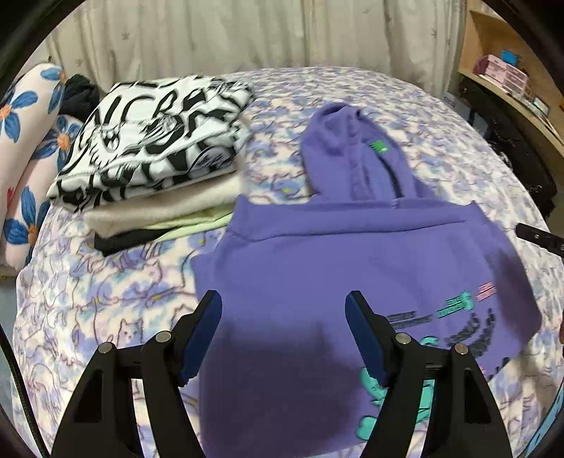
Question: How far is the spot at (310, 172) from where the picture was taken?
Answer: About 31.0 cm.

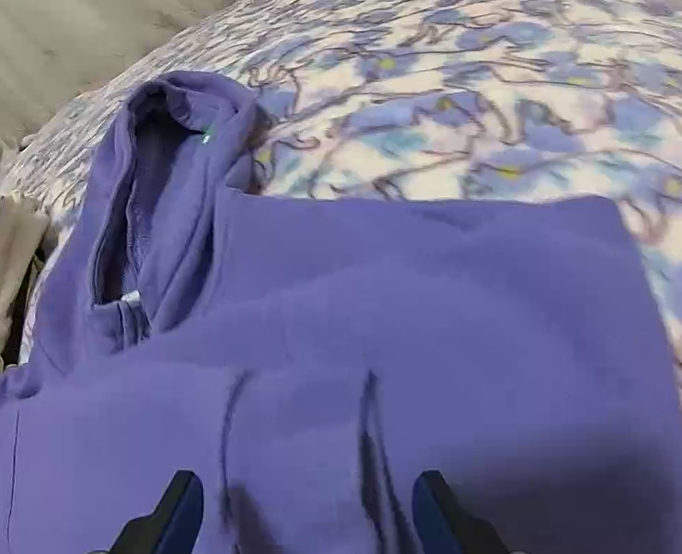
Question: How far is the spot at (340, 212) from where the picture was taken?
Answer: About 22.3 cm.

